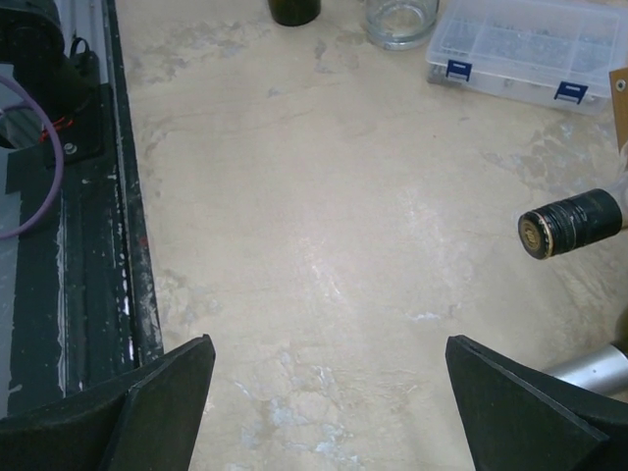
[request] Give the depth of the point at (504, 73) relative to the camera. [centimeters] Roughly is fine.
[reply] About 45 centimeters.
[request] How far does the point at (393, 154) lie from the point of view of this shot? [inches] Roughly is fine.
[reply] About 18 inches.
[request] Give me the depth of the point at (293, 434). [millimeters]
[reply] About 341 millimeters.
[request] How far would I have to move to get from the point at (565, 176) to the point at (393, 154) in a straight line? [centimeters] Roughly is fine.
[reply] About 18 centimeters.
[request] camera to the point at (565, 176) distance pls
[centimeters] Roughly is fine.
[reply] About 42 centimeters.
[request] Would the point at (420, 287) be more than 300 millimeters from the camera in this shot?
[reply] Yes.
